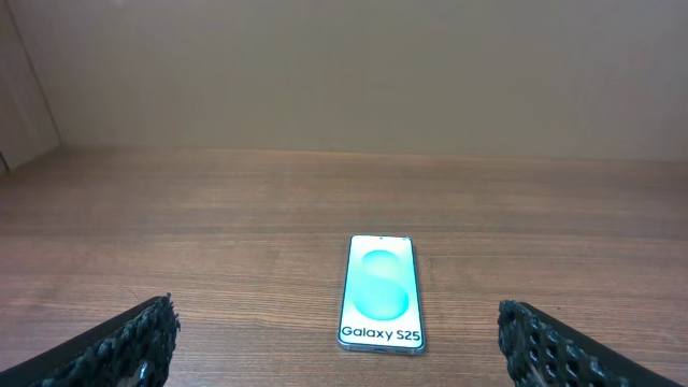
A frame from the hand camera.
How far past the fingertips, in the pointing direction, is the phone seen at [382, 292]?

7.1 in.

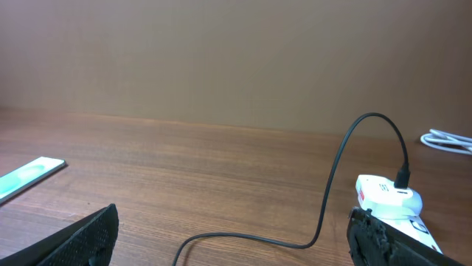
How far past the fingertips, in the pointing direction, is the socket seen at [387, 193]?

7.0 in.

